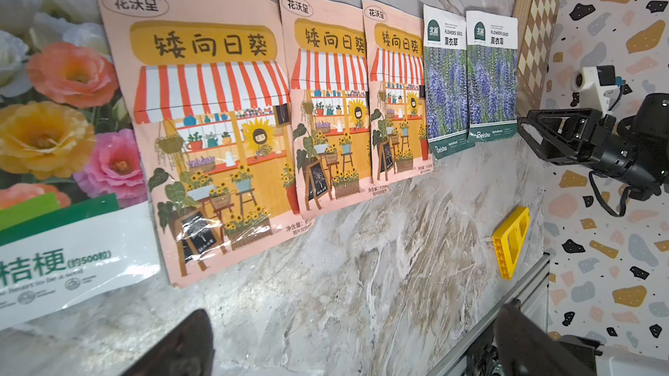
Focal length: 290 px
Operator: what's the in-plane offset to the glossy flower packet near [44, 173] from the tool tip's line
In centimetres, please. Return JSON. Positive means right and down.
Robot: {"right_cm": -15.4, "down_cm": -1.6}
